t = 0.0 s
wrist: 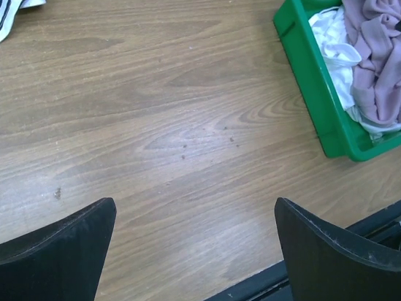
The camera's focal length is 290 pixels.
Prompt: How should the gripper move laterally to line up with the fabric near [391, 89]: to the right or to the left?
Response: right

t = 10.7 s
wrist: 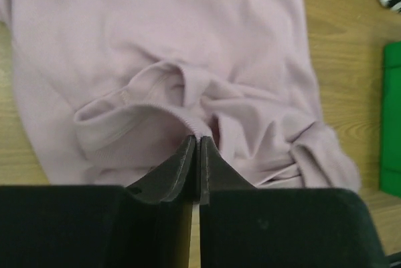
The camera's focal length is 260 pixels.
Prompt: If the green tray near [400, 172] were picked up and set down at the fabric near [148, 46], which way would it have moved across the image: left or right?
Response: left

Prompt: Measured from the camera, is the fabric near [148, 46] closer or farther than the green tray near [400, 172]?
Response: closer

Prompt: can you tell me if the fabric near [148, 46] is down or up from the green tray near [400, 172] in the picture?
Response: up

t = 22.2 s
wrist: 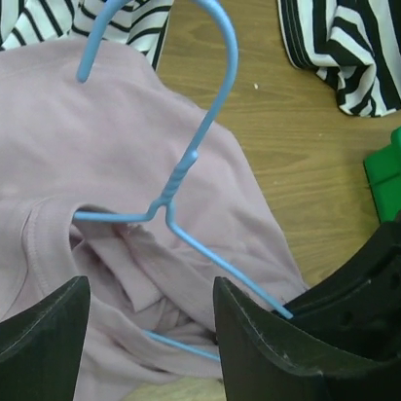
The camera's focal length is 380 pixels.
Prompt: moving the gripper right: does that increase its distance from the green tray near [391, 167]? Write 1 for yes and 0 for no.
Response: 0

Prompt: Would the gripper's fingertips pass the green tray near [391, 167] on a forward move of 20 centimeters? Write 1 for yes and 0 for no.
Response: 0

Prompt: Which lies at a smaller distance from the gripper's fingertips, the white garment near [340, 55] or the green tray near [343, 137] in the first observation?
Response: the green tray

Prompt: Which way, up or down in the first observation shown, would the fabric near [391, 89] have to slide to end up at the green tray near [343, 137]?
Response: down

